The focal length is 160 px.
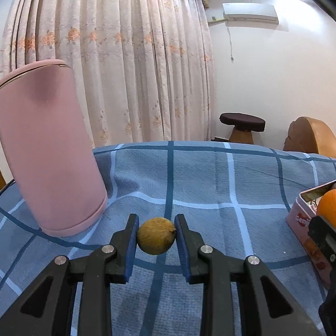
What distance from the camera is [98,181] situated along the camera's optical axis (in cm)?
22.5

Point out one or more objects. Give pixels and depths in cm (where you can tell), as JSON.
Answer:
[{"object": "tin", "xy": [301, 219]}, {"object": "tall pink cylinder", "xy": [49, 154], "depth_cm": 14.0}, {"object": "small round yellow-brown fruit", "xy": [156, 239], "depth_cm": 9.4}, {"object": "blue checked cloth", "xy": [205, 176], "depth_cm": 26.0}]

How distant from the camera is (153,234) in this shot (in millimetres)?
96

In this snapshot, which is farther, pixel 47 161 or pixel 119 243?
pixel 47 161

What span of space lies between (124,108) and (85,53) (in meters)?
0.495

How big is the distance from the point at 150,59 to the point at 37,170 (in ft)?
4.094

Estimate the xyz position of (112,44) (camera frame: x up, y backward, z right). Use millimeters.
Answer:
(867, -801, -356)

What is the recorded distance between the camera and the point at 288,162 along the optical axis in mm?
248

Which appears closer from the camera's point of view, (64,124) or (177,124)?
(64,124)

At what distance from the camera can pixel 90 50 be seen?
706 mm

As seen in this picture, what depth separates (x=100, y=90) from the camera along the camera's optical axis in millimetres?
876

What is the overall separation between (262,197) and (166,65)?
1.435 meters

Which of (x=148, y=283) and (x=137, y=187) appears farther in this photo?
(x=137, y=187)

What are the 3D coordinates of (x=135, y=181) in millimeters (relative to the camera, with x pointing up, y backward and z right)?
(-22, -253, -52)

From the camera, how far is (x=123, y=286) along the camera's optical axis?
0.405ft

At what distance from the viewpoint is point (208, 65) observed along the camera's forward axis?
187.2cm

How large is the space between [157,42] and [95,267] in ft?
5.049

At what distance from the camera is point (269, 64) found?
5.156 feet
